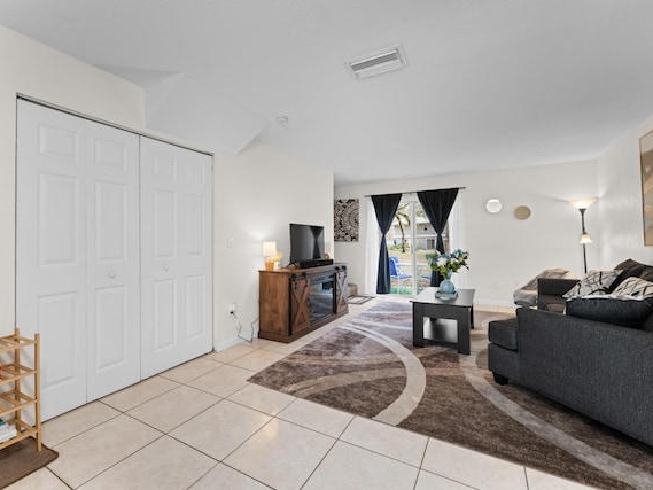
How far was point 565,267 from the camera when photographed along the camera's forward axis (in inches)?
207

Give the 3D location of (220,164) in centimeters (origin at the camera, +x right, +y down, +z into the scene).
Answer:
(-120, -90, 333)

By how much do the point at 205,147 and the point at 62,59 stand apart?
1261mm

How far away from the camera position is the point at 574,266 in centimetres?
521

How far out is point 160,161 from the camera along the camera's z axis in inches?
108

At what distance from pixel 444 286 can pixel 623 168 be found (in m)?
2.83

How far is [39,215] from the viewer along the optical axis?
6.47ft

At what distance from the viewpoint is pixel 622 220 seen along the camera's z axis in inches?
162

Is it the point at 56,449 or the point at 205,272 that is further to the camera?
the point at 205,272

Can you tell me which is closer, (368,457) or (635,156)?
(368,457)

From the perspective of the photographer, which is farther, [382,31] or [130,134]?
[130,134]

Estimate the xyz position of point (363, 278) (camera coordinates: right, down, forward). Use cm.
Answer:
(81, 75, 680)

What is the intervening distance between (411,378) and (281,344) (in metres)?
1.56

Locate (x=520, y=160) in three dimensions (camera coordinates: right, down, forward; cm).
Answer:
(317, -139, 505)

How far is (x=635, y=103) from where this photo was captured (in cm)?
307

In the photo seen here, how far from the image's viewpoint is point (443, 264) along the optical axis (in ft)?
12.2

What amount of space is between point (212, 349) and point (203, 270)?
2.94ft

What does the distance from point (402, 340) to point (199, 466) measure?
8.69 feet

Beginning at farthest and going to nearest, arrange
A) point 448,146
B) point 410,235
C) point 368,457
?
point 410,235 > point 448,146 > point 368,457

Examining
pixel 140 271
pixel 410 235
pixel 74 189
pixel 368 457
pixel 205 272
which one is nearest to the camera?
pixel 368 457

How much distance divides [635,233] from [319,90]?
13.5 feet

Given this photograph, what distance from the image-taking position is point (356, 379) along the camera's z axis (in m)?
2.67

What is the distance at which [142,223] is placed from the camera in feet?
8.46
